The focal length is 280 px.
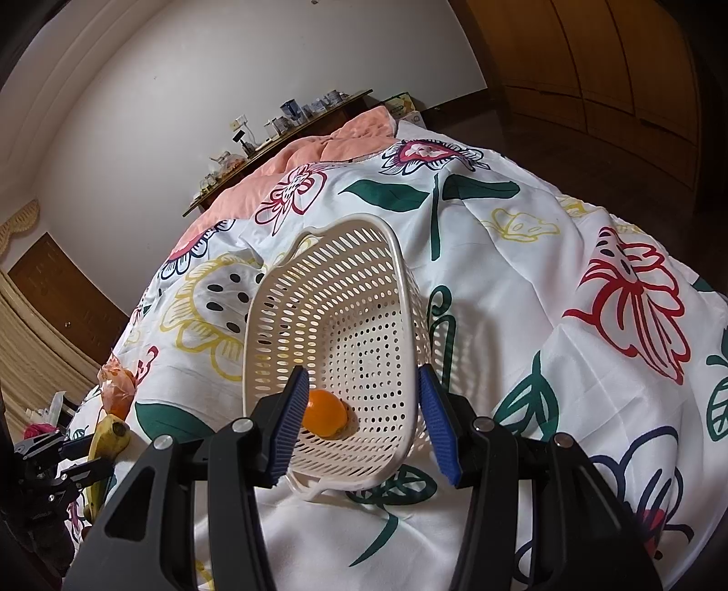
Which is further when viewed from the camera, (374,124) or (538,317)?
(374,124)

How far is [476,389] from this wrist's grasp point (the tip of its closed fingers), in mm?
74

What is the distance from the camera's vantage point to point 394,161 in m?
0.502

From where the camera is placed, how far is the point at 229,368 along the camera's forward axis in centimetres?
23.7

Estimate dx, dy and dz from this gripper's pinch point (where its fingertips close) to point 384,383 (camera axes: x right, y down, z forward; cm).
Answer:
(1.6, 2.9, 8.0)

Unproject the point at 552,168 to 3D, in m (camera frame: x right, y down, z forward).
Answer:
(1.126, -0.775, 1.235)

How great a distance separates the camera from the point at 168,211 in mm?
2518

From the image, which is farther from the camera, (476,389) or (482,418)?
(476,389)

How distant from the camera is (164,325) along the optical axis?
26.3 cm

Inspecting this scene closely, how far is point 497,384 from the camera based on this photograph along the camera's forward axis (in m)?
0.144

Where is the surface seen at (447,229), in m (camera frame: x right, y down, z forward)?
(0.084, -0.069, 0.258)

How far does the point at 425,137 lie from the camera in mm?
815

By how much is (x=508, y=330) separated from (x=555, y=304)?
0.154ft

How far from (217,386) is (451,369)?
193mm

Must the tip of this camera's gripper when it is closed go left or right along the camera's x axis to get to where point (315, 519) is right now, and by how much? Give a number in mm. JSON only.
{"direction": "left", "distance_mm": 28}

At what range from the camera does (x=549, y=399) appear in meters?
0.102

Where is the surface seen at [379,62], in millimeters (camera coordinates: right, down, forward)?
(175, -2386, 2065)

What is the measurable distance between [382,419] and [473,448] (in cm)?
13.7

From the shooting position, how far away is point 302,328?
0.260 m

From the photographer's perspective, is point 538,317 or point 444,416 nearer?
point 444,416

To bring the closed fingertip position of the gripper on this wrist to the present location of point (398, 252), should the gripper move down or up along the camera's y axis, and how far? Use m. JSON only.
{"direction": "up", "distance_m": 0.061}

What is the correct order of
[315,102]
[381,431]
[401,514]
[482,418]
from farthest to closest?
[315,102] → [381,431] → [401,514] → [482,418]

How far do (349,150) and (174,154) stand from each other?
2.618 metres

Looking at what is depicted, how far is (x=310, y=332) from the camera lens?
0.263 m

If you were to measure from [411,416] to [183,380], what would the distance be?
199 mm

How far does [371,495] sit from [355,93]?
3.037 m

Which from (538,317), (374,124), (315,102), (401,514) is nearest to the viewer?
(401,514)
